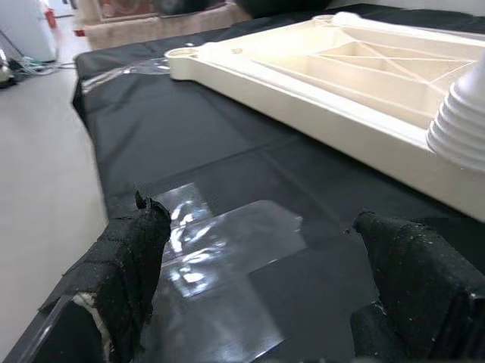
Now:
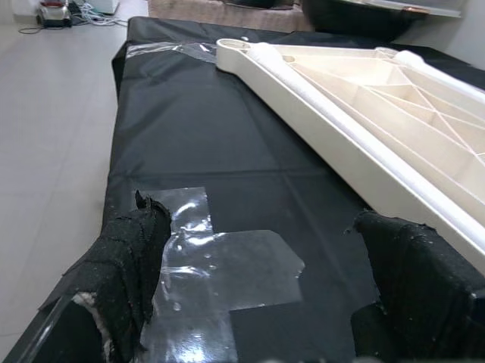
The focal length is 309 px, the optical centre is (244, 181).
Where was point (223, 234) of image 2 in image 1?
[222, 215]
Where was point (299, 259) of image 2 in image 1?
[296, 214]
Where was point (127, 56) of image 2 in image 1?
[84, 92]
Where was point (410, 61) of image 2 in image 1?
[347, 20]
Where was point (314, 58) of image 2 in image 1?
[259, 43]
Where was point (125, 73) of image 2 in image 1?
[87, 108]
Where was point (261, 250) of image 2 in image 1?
[260, 218]
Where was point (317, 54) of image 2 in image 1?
[261, 38]
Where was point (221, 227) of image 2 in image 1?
[219, 210]
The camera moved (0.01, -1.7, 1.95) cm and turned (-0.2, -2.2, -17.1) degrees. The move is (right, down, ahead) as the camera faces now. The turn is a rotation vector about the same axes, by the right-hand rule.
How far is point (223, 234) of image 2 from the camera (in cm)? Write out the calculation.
Match in image 1: (222, 215)
Lens distortion: small
Without the rotation = (222, 215) rotated by (0.2, 2.2, 17.1) degrees = (225, 208)
Parallax in y = 208 - 234 = -26 px
Pixels from centre = 208 - 181 = 27 px
Depth = (focal length * move down - pixels from centre * move ahead) / parallax = (309 * (-1.7) - 27 * 1.95) / (-26) = (-525.3 - 52.65) / (-26) = -577.95 / (-26) = 22.2 cm
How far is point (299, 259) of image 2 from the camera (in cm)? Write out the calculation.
Match in image 1: (296, 214)
Lens distortion: small
Without the rotation = (296, 214) rotated by (0.2, 2.2, 17.1) degrees = (296, 229)
Parallax in y = 229 - 259 = -30 px
Pixels from centre = 229 - 181 = 48 px
Depth = (focal length * move down - pixels from centre * move ahead) / parallax = (309 * (-1.7) - 48 * 1.95) / (-30) = (-525.3 - 93.6) / (-30) = -618.9 / (-30) = 20.6 cm
